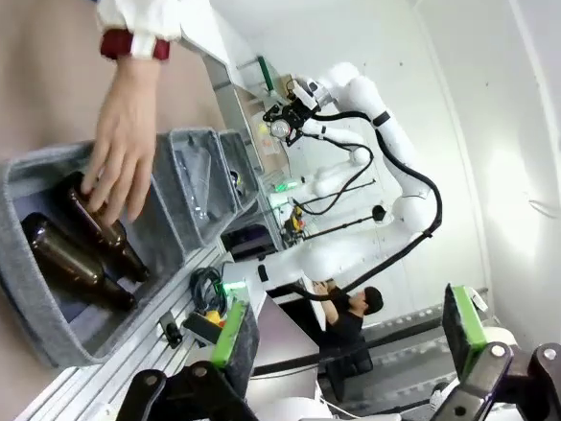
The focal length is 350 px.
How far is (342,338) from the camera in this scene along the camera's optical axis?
2.660 metres

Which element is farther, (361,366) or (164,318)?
(361,366)

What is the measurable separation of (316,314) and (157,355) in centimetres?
177.8

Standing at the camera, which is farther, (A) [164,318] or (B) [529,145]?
(B) [529,145]

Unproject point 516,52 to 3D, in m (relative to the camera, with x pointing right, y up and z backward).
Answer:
(1.617, 1.092, -1.819)

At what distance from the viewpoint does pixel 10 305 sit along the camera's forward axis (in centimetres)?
26.7

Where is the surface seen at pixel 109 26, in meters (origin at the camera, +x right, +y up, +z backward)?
(-0.205, 0.219, -0.339)

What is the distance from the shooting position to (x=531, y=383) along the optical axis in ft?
0.250

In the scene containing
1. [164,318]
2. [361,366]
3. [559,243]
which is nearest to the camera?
[164,318]

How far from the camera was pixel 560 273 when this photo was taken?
2.023 meters

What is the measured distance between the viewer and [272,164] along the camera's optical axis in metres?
2.328

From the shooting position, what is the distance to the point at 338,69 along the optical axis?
3.238 ft

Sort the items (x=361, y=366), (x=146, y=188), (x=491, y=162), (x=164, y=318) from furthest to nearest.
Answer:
(x=361, y=366) > (x=491, y=162) > (x=164, y=318) > (x=146, y=188)

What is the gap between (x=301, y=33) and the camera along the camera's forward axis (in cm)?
339.5

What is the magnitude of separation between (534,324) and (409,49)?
10.179 feet

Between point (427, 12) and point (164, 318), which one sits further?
point (427, 12)

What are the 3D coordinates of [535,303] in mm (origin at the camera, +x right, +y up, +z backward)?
(2357, -867, -2521)

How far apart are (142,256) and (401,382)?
136.30 inches

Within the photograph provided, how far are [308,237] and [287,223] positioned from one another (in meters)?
0.394

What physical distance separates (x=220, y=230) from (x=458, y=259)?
3.776m

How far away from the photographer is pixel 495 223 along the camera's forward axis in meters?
3.148

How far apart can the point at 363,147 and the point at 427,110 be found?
181.4cm

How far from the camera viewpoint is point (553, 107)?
1630 millimetres
